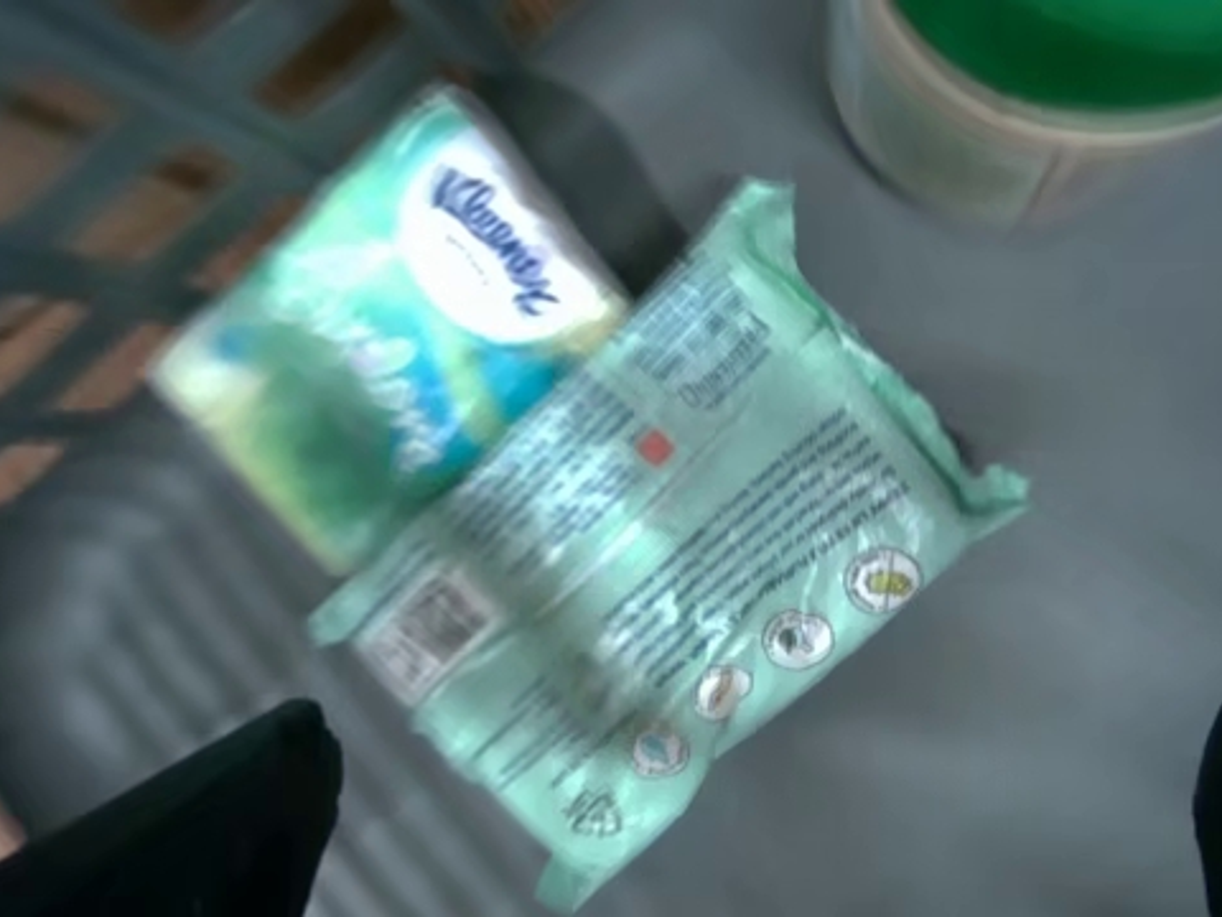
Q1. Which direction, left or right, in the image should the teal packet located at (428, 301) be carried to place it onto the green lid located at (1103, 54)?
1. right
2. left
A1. 1

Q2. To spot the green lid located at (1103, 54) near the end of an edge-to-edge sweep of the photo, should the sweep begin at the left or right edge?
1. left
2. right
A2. 1

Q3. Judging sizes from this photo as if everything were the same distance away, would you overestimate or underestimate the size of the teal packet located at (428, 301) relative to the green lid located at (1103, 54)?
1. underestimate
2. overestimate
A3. 1

